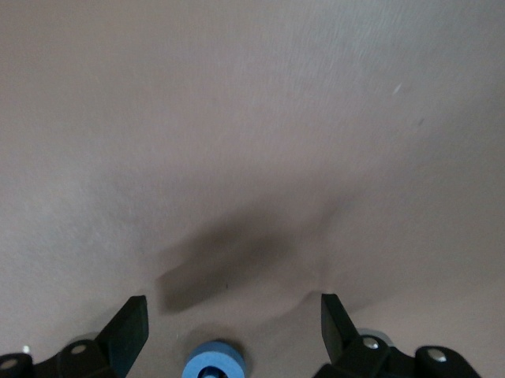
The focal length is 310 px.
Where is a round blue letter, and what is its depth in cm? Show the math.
Pixel: (215, 364)
Edges: (188, 359), (243, 359)
Apparent size = 243 - 188 = 55 px
Real size ~ 2.8 cm
Distance from the camera = focal length * real size / apparent size = 310 * 2.8 / 55 = 15.8 cm
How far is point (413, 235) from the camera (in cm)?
14.8
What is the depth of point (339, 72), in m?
0.136
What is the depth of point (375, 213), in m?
0.147
